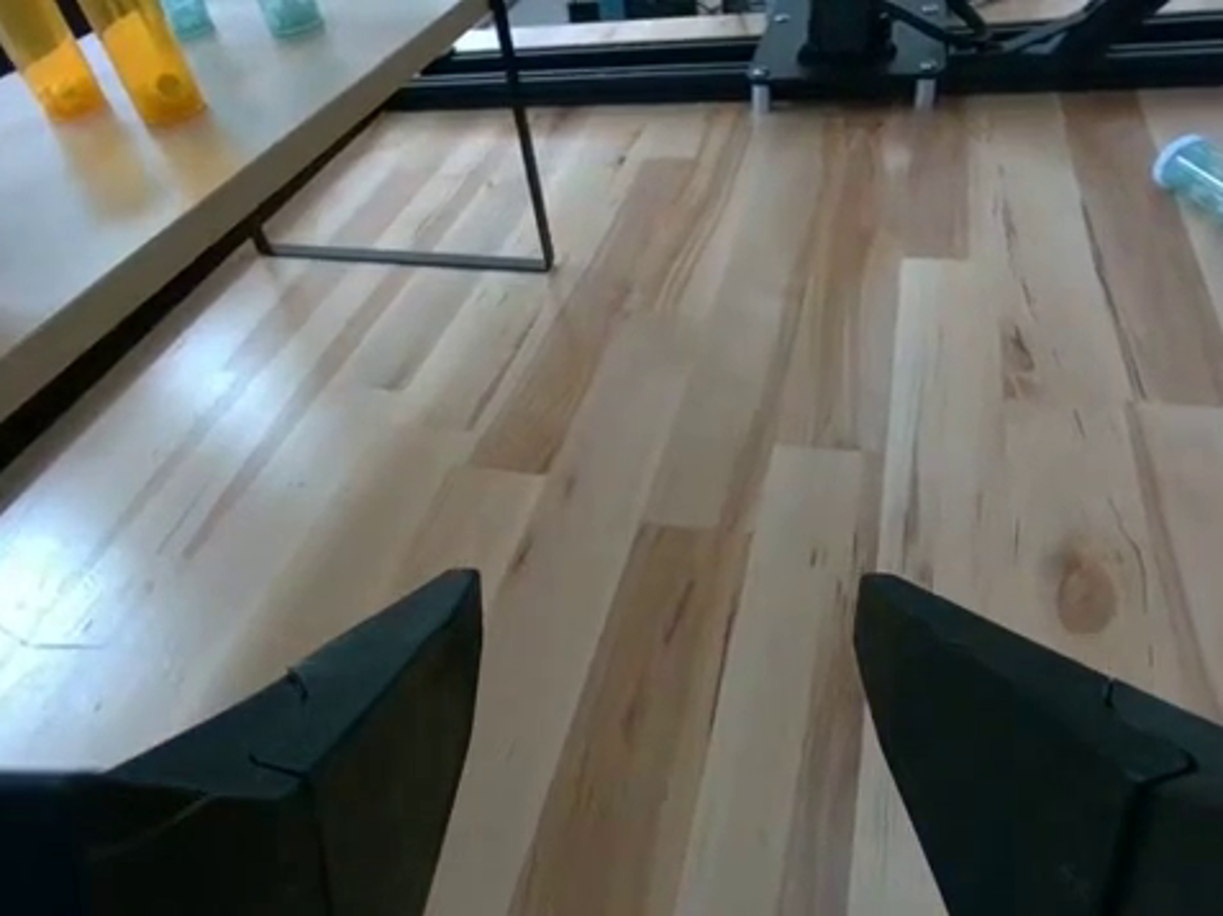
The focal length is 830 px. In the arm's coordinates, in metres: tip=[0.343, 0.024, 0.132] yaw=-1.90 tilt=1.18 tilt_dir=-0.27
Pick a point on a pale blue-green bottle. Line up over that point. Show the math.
Pale blue-green bottle: pixel (1201, 175)
Going straight down, the gripper lands: below the picture
Gap right in the picture: about 0.267 m
Gap up in the picture: about 0.332 m
Picture right, in the arm's axes = (cos(yaw), sin(yaw)) = (cos(-1.90), sin(-1.90)) = (-0.323, -0.946)
Picture up, in the arm's axes = (-sin(yaw), cos(yaw)) = (0.946, -0.323)
Move = gap right * picture right + gap up * picture up = 0.267 * (-0.323, -0.946) + 0.332 * (0.946, -0.323) = (0.228, -0.360) m
New position = tip + move = (0.343, 0.024) + (0.228, -0.360) = (0.571, -0.336) m
Distance to move = sqrt(0.228^2 + (-0.360)^2) = 0.426 m
Already lined up (within 0.02 m)? 0.426 >= 0.02, so no
